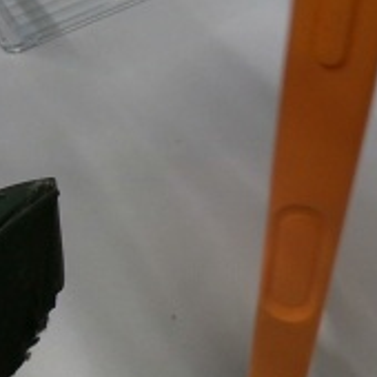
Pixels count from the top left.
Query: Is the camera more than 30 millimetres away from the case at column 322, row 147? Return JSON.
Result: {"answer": true}
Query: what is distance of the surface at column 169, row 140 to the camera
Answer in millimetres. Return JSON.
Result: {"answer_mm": 204}
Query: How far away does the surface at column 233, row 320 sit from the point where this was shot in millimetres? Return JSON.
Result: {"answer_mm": 157}
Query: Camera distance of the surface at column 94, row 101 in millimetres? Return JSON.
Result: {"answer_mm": 224}
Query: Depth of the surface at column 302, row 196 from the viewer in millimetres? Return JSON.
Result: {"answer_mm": 65}
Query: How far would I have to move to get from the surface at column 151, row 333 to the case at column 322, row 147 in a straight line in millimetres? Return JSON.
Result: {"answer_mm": 115}
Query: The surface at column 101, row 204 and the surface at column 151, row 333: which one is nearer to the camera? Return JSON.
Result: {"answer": "surface at column 151, row 333"}
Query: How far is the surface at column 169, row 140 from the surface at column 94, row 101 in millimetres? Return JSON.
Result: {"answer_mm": 45}
